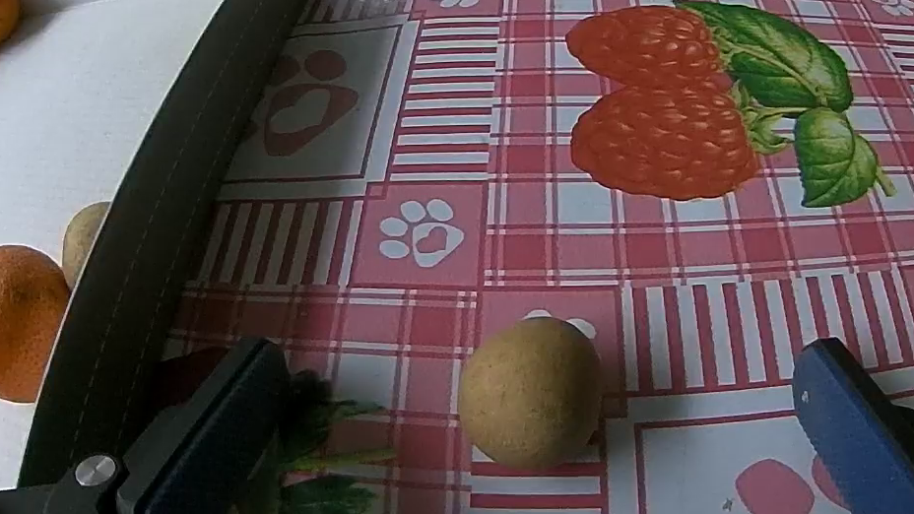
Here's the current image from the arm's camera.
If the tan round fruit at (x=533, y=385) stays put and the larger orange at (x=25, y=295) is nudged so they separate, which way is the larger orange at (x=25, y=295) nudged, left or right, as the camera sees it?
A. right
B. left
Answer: B
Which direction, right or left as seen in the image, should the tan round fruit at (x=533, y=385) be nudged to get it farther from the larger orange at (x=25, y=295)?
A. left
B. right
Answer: B
